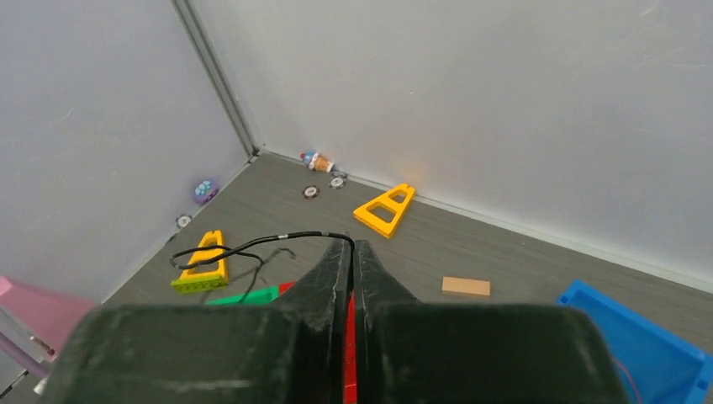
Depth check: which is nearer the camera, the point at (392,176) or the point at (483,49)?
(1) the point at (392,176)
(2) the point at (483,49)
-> (2) the point at (483,49)
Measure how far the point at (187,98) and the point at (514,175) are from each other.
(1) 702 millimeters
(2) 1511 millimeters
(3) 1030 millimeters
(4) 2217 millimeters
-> (1) 702 millimeters
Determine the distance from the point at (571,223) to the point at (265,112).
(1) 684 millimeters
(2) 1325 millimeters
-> (1) 684 millimeters
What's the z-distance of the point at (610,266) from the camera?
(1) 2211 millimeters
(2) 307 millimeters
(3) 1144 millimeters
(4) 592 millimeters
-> (4) 592 millimeters
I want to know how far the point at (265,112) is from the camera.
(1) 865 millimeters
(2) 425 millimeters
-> (1) 865 millimeters
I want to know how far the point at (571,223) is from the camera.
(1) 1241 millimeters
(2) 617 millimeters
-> (2) 617 millimeters
